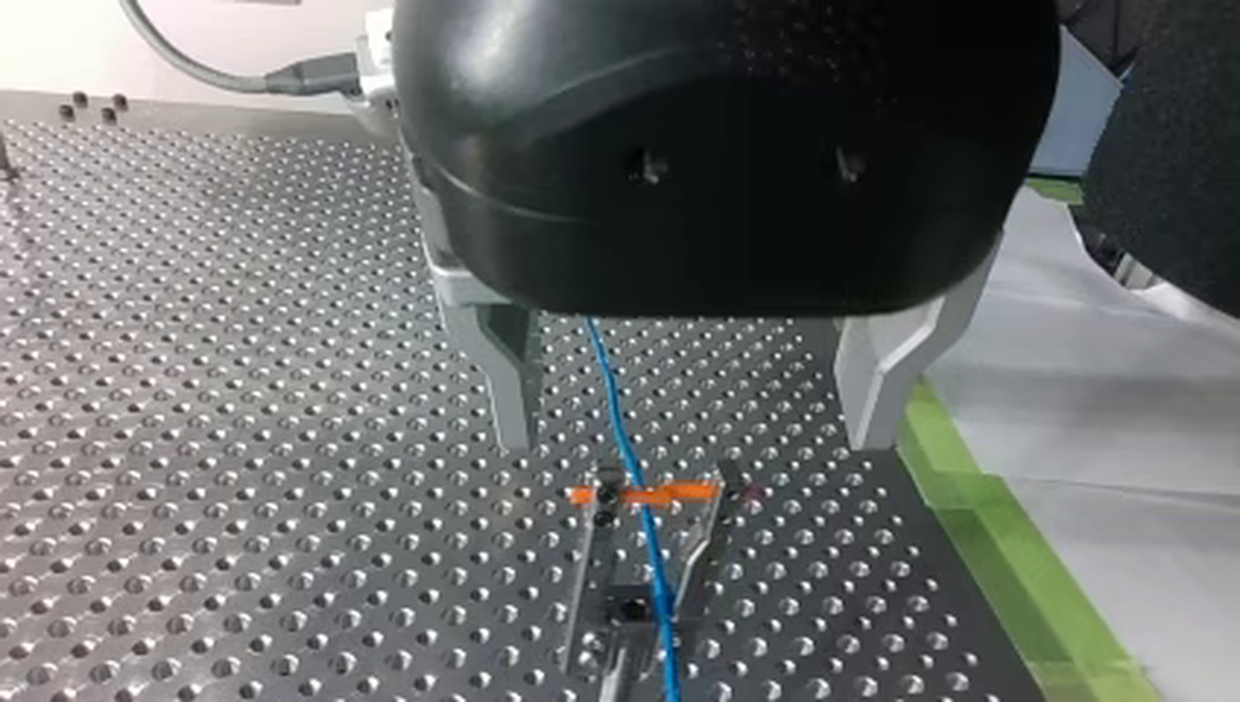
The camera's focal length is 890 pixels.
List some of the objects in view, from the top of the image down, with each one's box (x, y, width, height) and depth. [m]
- green tape: [1027, 178, 58, 27]; 0.876 m
- green tape: [901, 383, 257, 319]; 0.391 m
- orange tape: [570, 483, 149, 23]; 0.189 m
- small black screw: [620, 600, 29, 23]; 0.213 m

